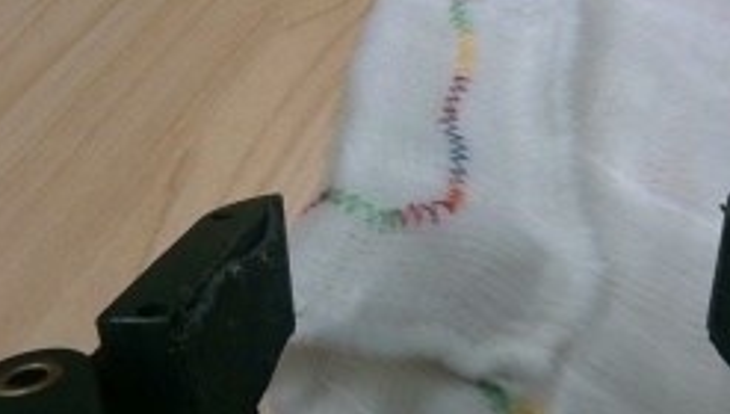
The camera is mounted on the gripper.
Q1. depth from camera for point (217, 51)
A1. ~183 millimeters.

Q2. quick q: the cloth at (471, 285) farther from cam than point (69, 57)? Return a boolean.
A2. False

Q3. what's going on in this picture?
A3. a white cloth with multicolored zigzag stitching lies on a light wood surface, with black gripper fingers at the left and right edges.

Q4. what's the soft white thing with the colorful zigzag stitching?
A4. a folded white cloth

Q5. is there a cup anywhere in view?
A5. no, there's no cup

